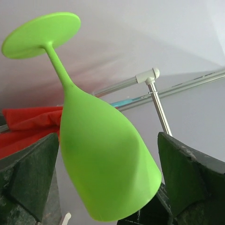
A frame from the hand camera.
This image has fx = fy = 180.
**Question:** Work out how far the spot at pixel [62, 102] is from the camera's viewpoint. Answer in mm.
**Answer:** 690 millimetres.

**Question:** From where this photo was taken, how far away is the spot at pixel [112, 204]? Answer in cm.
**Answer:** 14.4 centimetres.

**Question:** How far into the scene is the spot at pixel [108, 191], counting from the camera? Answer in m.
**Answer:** 0.144 metres.

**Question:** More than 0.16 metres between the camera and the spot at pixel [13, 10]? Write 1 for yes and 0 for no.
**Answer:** 1

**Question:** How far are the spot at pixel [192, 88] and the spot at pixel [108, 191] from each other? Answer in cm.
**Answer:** 84.9 centimetres.

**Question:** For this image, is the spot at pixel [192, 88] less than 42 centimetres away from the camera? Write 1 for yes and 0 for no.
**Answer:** 0

